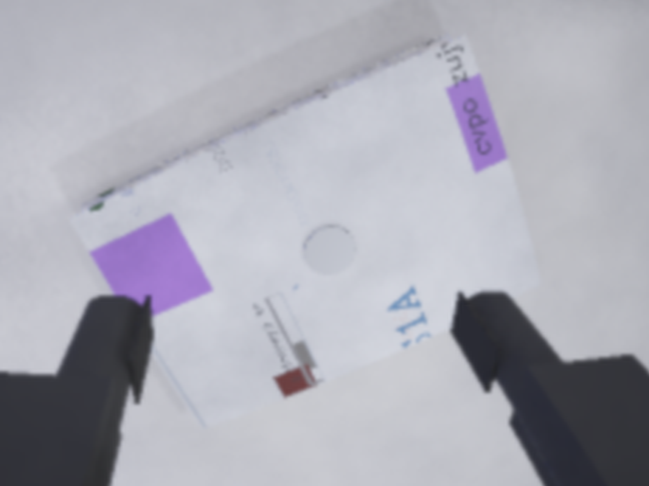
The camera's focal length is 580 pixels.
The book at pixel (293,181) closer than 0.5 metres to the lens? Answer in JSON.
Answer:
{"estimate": true}
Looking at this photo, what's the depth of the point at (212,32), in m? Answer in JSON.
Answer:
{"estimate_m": 0.218}
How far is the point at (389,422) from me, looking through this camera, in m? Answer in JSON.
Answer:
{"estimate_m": 0.302}
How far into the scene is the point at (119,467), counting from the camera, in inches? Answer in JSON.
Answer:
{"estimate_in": 11.5}
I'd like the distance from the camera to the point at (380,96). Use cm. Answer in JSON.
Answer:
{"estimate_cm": 21.7}
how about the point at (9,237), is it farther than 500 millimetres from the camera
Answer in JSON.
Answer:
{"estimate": false}
